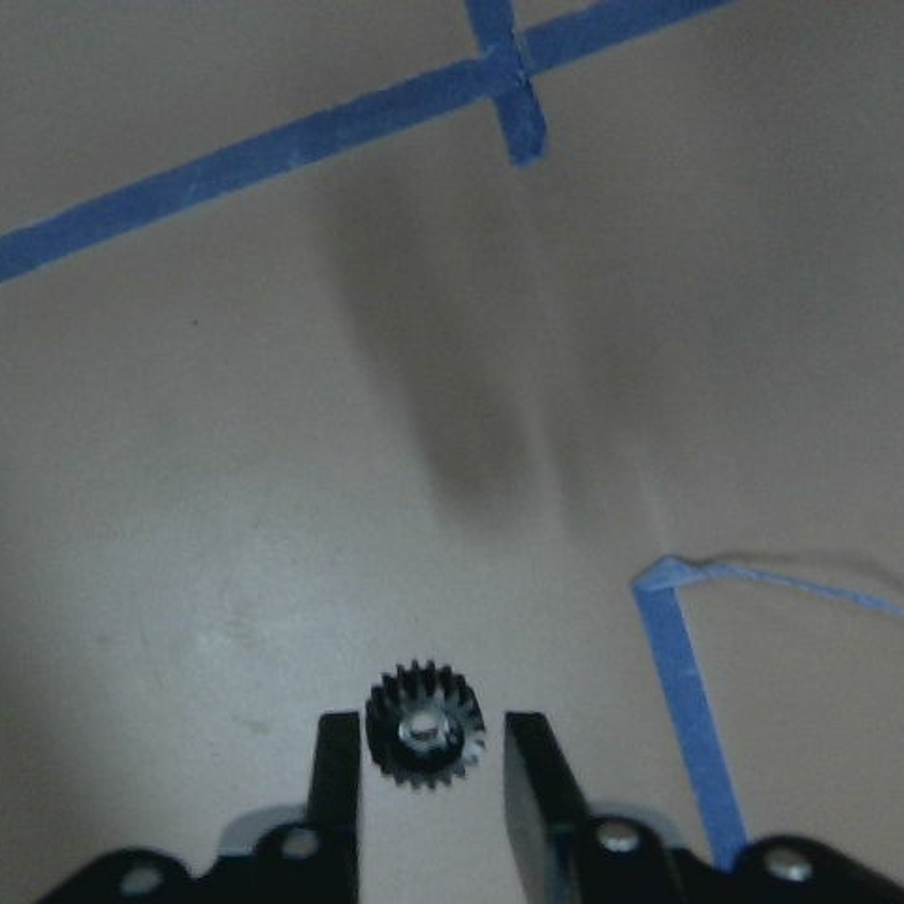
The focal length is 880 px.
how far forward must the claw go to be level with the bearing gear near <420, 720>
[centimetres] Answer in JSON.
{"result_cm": 2.1}
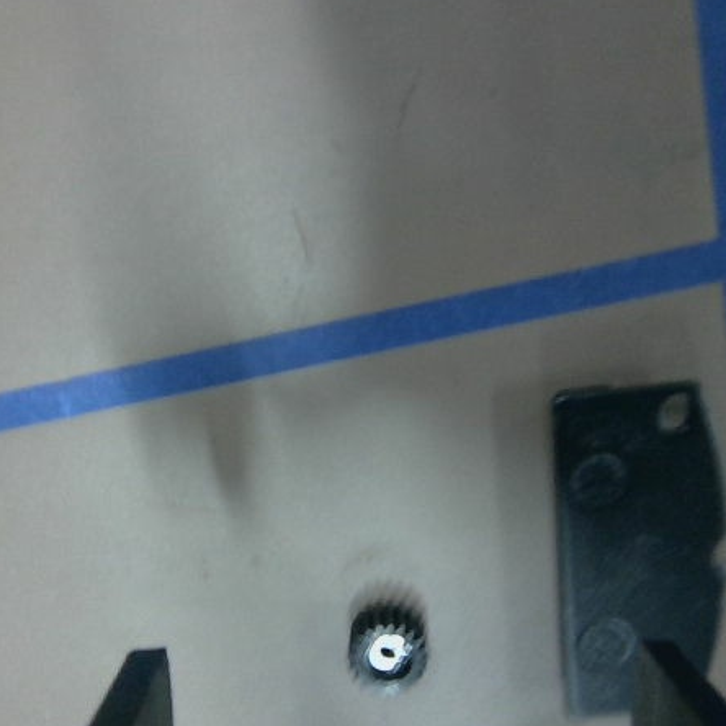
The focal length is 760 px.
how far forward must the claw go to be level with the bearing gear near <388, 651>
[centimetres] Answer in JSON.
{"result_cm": 4.4}
